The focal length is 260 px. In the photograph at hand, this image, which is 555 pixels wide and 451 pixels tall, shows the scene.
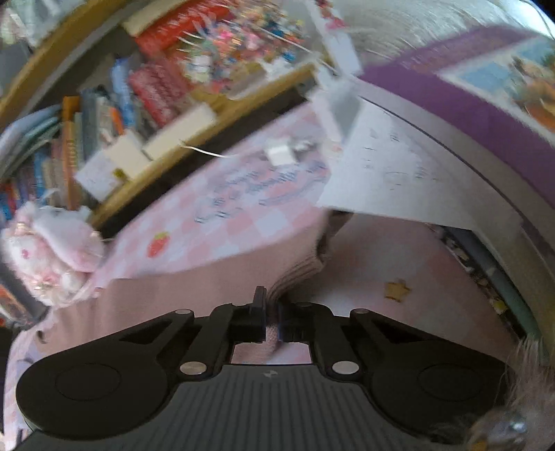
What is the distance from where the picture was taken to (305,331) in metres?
0.088

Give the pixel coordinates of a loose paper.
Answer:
(392, 173)

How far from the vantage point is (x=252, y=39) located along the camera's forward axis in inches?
12.39

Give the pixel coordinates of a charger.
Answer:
[278,153]

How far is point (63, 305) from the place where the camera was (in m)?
0.333

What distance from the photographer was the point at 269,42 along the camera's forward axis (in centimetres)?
32.4

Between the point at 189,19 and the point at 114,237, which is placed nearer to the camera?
the point at 189,19

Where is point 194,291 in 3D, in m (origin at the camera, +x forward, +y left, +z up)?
(0.230, 0.068, -0.056)

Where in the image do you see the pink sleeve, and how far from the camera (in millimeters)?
[215,278], 227 millimeters

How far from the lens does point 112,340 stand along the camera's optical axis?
0.202 feet

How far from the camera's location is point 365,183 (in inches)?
6.03

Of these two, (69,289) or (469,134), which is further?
(69,289)

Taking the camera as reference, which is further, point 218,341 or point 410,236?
point 410,236

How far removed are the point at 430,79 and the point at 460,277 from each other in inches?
4.64

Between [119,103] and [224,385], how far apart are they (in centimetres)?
45.6

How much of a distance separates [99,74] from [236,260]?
44.9 cm

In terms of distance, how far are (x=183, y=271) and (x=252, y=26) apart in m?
0.368

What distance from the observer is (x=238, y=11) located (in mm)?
306

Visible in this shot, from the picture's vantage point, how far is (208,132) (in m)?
0.369

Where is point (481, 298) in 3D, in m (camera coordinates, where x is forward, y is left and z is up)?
(0.114, -0.129, -0.041)
